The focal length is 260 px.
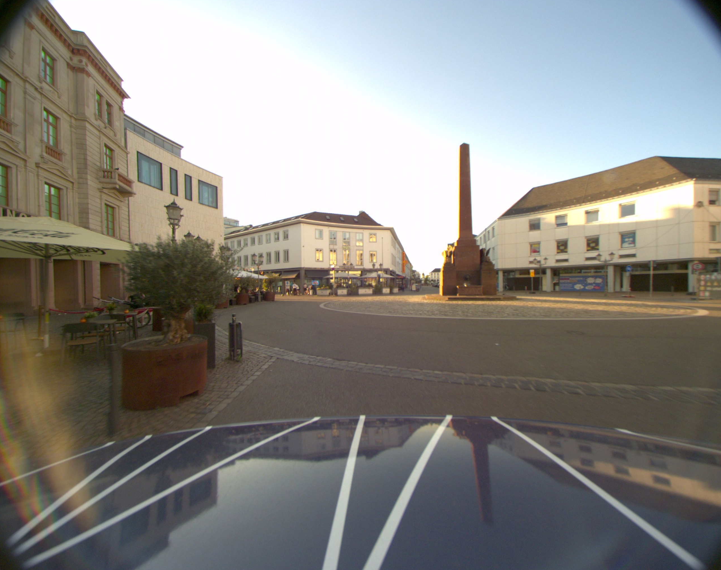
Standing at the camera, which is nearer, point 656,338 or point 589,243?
point 656,338

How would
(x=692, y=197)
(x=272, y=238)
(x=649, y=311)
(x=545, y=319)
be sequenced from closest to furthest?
(x=545, y=319), (x=649, y=311), (x=692, y=197), (x=272, y=238)

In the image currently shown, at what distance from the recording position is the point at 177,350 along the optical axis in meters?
3.59

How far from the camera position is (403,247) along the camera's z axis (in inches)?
2692

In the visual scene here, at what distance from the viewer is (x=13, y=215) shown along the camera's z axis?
11326mm

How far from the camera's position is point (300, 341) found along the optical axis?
24.3 ft

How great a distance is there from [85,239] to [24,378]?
9.20 ft

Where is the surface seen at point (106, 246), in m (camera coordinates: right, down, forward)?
(-5.41, -0.80, 5.51)

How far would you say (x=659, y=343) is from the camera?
5.91 metres

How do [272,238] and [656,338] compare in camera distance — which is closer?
[656,338]

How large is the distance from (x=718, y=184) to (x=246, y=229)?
6733 centimetres

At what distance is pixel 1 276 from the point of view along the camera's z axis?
12509mm

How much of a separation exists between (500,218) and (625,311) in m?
32.4

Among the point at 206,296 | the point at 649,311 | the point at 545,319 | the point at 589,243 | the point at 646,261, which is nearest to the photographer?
the point at 206,296

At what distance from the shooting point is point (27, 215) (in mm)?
12137

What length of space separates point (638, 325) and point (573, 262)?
1314 inches

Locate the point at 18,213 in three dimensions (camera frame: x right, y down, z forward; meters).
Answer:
(-15.43, -3.20, 11.71)

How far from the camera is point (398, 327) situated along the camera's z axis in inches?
355

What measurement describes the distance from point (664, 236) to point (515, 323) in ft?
112

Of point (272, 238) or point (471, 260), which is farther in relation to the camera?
point (272, 238)

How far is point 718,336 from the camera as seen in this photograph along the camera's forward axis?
22.0 ft

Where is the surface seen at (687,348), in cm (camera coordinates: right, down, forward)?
(725, 140, 560)

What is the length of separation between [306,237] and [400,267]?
33551mm
